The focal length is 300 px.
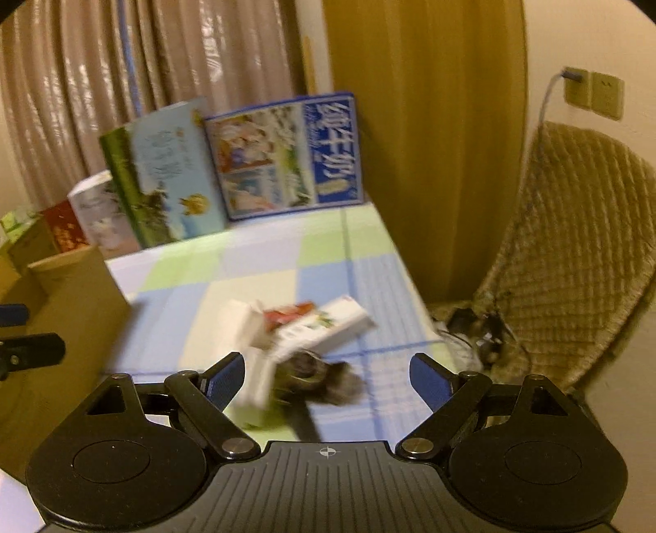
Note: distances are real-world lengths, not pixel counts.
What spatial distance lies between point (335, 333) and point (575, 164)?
0.580m

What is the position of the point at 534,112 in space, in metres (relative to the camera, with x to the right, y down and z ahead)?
(0.522, -0.430, 0.551)

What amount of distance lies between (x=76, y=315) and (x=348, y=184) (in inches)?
20.23

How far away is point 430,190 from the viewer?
70.4 cm

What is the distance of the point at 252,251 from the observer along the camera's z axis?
1.702ft

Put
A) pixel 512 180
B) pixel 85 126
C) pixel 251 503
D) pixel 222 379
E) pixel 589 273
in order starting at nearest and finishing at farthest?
pixel 251 503
pixel 222 379
pixel 589 273
pixel 512 180
pixel 85 126

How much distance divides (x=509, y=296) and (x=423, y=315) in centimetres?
49.9

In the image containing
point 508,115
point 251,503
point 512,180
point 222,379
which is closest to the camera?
point 251,503

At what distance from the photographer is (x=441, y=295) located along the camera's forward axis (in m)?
0.925

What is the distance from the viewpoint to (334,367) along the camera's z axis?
0.273 meters

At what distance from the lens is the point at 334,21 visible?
0.447 meters

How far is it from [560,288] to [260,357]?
627 mm

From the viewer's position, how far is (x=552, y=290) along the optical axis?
55.4cm

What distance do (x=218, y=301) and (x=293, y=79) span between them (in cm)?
121.5

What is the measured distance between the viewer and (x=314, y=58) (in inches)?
27.72

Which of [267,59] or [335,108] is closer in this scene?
[335,108]

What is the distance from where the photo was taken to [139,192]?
0.503 meters

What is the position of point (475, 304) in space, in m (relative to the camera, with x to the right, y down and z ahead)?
(0.404, 0.056, 0.766)

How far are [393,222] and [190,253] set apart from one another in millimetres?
484

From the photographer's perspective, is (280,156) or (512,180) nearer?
(280,156)

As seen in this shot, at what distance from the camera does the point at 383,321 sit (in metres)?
0.359

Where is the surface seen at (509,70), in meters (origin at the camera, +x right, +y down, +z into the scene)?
(0.446, -0.521, 0.512)
